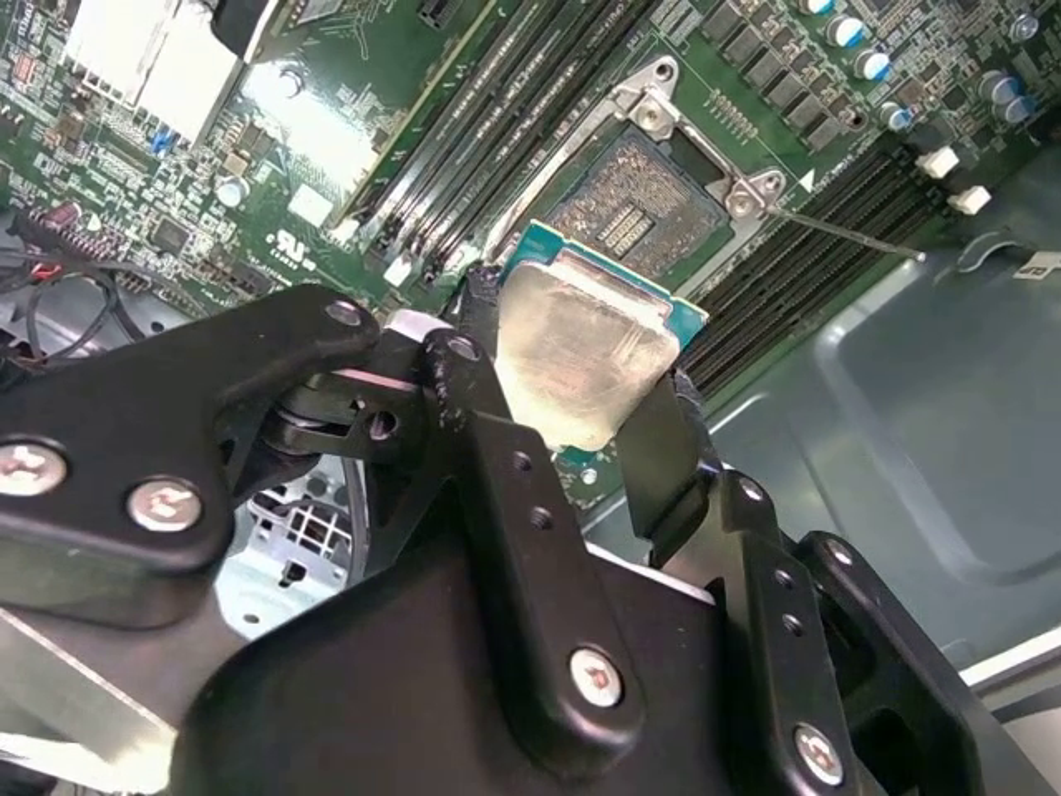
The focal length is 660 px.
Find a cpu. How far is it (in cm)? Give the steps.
Pixel: (581, 349)
Endpoints: (497, 305), (649, 391)
Apparent size = sqrt((649 - 497)^2 + (391 - 305)^2) = 175 px
True size ≈ 4.0 cm
Distance from the camera = focal length * true size / apparent size = 660 * 4.0 / 175 = 15.1 cm
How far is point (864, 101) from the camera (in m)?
0.218
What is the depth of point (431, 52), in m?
0.212
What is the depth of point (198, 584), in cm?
6.0
